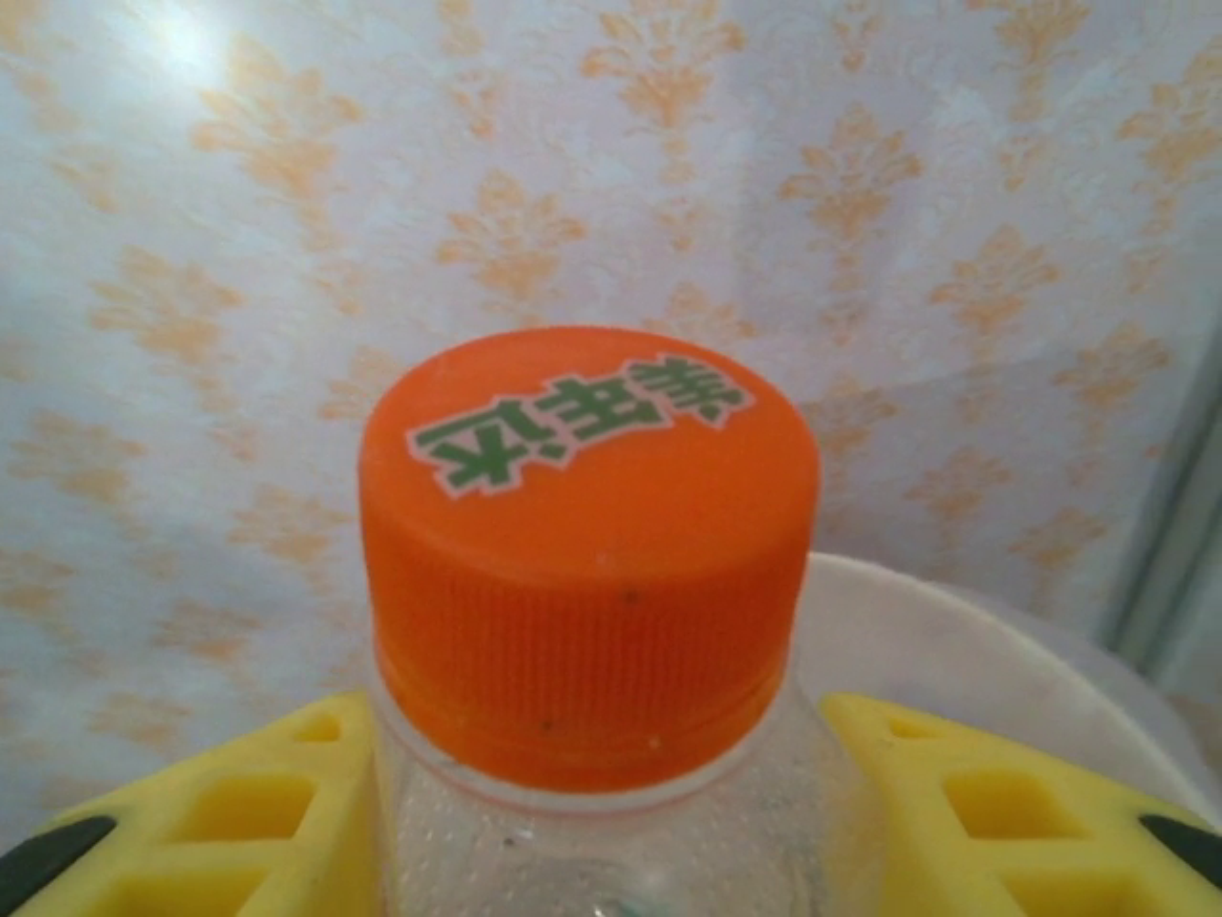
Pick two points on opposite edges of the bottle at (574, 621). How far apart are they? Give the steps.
Actual size ≈ 3.9 cm
Endpoints: (375, 621), (791, 621)
Size in the image = 791 − 375 = 416 px
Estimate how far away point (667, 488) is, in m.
0.065
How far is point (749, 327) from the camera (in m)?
0.341
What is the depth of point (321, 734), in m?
0.077
